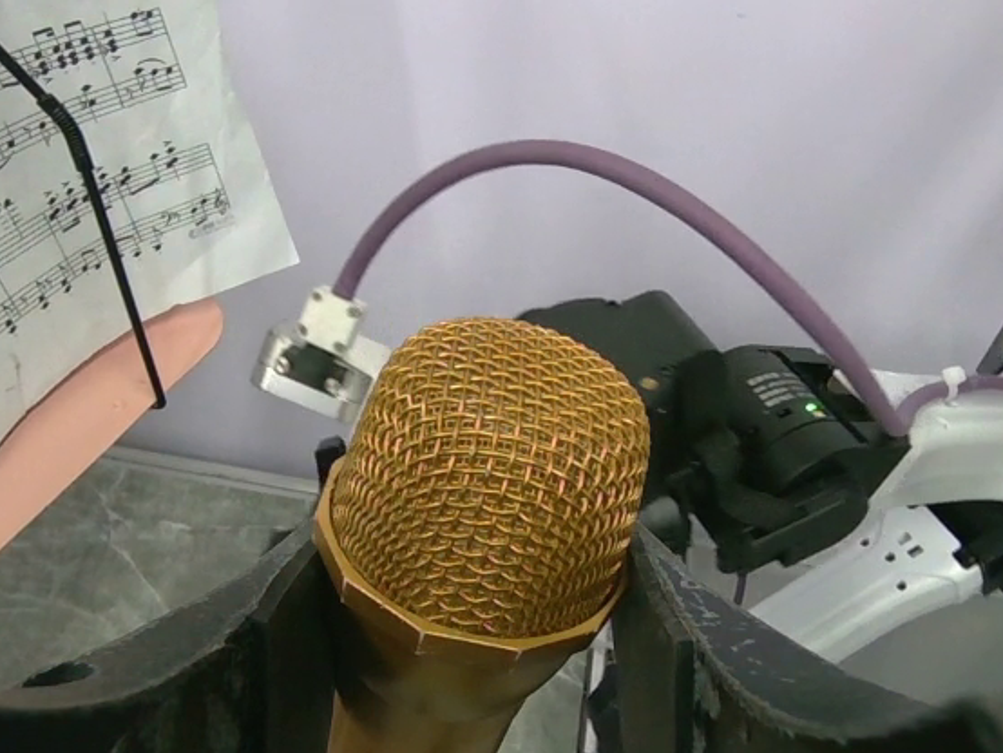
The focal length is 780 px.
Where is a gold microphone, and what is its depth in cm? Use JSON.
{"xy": [478, 502], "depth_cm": 10.1}
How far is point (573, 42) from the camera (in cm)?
51.4
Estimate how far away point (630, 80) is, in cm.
52.6
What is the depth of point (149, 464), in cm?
79.7
